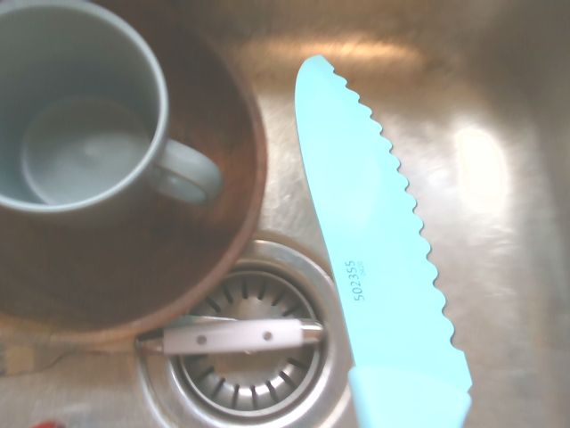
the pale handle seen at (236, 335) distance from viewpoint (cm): 29
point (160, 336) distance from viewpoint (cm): 28
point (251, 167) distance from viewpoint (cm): 27
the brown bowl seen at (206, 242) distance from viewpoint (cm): 28
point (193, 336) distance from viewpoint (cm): 28
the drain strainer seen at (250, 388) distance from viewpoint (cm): 30
